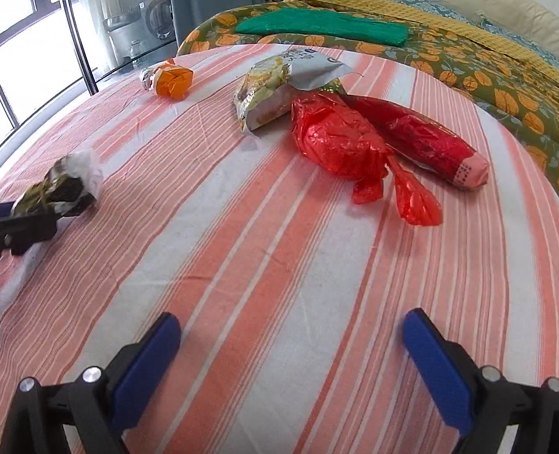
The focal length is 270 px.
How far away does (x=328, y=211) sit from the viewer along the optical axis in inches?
5.86

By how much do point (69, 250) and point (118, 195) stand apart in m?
0.054

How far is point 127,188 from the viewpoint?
17.4cm

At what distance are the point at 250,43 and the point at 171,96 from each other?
289 mm

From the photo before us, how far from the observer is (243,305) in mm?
117

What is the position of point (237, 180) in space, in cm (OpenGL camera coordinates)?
(-2.6, 2.9, -16.9)

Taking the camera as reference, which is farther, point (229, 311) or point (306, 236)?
point (306, 236)

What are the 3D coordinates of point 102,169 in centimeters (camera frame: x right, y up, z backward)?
(-15.1, 5.2, -19.5)

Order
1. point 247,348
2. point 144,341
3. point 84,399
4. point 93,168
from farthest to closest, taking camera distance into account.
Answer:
1. point 93,168
2. point 247,348
3. point 144,341
4. point 84,399

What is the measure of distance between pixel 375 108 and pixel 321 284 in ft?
0.438

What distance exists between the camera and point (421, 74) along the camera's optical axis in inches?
11.87

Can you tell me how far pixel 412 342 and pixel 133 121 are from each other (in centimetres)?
30.3

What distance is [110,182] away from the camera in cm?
18.1

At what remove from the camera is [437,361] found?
0.240ft

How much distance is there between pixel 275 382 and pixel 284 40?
0.511 m

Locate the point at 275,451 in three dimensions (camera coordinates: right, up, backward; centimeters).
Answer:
(-0.2, -8.4, -7.6)

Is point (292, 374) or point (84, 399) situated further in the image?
point (292, 374)

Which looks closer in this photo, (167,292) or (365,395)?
(365,395)

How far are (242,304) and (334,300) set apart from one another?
0.135 feet

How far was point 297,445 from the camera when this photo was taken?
0.078 m

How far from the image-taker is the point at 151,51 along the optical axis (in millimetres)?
1432

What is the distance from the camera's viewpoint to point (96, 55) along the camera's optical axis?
195.0cm

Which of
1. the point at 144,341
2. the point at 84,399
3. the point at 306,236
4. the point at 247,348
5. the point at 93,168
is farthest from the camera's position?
the point at 93,168
